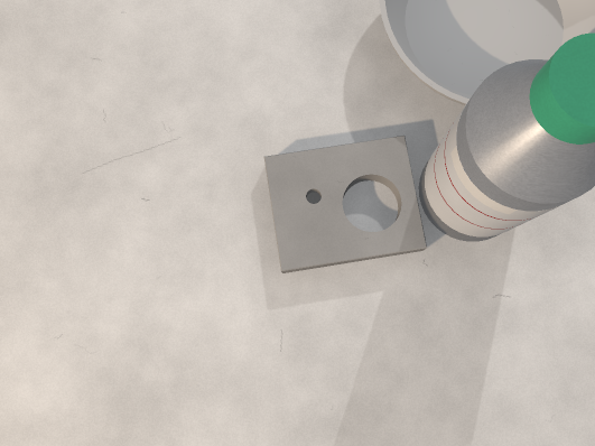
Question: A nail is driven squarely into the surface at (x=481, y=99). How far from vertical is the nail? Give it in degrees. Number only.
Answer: 58

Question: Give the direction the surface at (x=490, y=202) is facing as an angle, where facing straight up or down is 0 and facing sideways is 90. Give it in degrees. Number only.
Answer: 90

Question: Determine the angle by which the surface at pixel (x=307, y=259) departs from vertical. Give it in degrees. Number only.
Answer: 89

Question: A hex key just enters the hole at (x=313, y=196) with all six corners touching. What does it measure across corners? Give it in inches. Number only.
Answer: 0.3

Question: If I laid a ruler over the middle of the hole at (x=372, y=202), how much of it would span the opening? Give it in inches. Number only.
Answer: 1.2

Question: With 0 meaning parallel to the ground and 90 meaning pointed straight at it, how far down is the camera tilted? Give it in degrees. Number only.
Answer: 78

